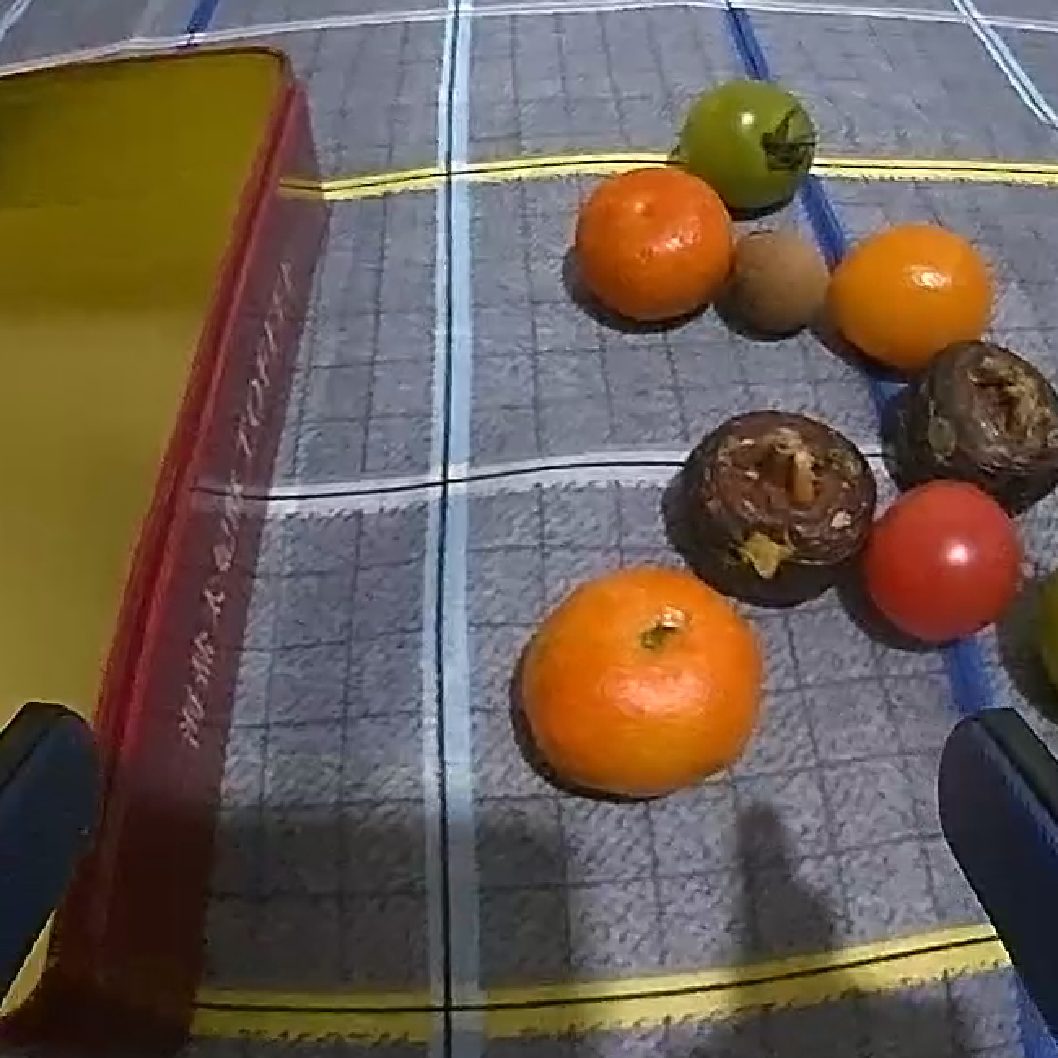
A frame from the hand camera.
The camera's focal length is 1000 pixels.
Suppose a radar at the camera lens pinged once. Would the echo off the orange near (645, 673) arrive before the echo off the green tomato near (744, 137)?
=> yes
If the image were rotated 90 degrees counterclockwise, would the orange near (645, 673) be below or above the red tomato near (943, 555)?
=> below
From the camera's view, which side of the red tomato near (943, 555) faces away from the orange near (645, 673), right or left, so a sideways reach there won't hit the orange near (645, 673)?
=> right
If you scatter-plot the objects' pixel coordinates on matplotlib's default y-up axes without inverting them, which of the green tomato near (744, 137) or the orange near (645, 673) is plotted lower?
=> the green tomato
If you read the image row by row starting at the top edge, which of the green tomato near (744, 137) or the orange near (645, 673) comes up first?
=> the green tomato
